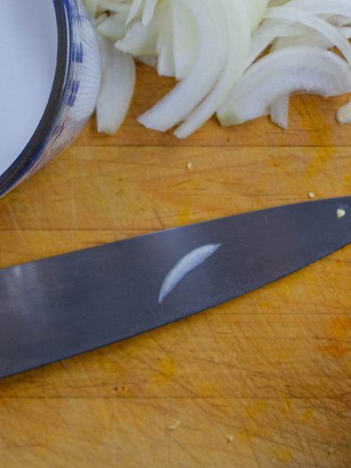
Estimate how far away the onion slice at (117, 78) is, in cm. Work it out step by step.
Endpoints: (109, 41), (104, 134)
Real size ~ 3.7 cm
Apparent size = sqrt((109 - 104)**2 + (134 - 41)**2) = 93 px
Focal length ~ 1090 px
Depth = focal length * real size / apparent size = 1090 * 3.7 / 93 = 43.4 cm
